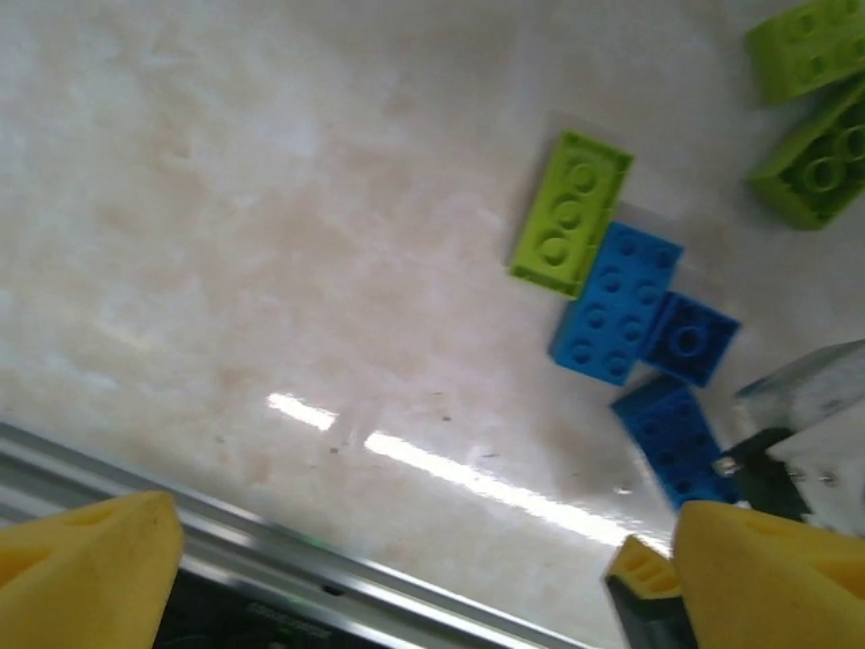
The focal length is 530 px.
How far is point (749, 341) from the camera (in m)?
0.24
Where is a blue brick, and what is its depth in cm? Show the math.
Pixel: (604, 327)
Edge pixels: (585, 373), (645, 234)
Size in pixels = √((645 - 585)² + (373 - 234)²) = 151 px
Physical size ≈ 6.2 cm
Distance = focal length × physical size / size in pixels = 530 × 6.2 / 151 = 21.8 cm
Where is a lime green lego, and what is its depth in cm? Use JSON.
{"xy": [812, 176], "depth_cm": 21.1}
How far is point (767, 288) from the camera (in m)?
0.24
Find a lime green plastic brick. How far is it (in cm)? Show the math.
Pixel: (572, 210)
Edge pixels: (542, 285), (599, 142)
Size in pixels = √((599 - 542)² + (285 - 142)²) = 154 px
Physical size ≈ 6.3 cm
Distance = focal length × physical size / size in pixels = 530 × 6.3 / 154 = 21.7 cm
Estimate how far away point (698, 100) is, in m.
0.22
